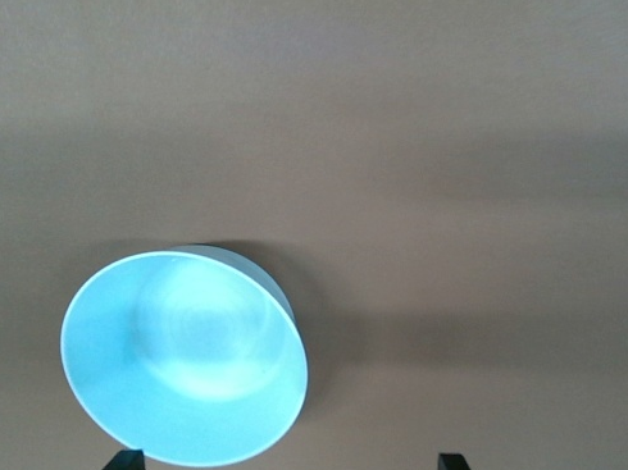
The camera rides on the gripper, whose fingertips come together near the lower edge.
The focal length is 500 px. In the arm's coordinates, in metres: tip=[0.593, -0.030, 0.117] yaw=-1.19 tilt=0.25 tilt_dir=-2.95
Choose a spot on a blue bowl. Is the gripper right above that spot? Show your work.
Blue bowl: pixel (185, 355)
Where the gripper would land: (316, 316)
Error right in the image ≈ -0.076 m
Error up in the image ≈ -0.026 m
Image right, in the arm's axes = (cos(yaw), sin(yaw)) = (cos(-1.19), sin(-1.19)) = (0.372, -0.928)
Image up, in the arm's axes = (-sin(yaw), cos(yaw)) = (0.928, 0.372)
Move = error right * image right + error up * image up = -0.076 * (0.372, -0.928) + (-0.026) * (0.928, 0.372) = (-0.052, 0.061) m
Target = tip + move = (0.593, -0.030) + (-0.052, 0.061) = (0.541, 0.031) m
Length of the move = sqrt((-0.052)^2 + 0.061^2) = 0.080 m
Lined up (within 0.02 m)? 0.080 >= 0.02, so no
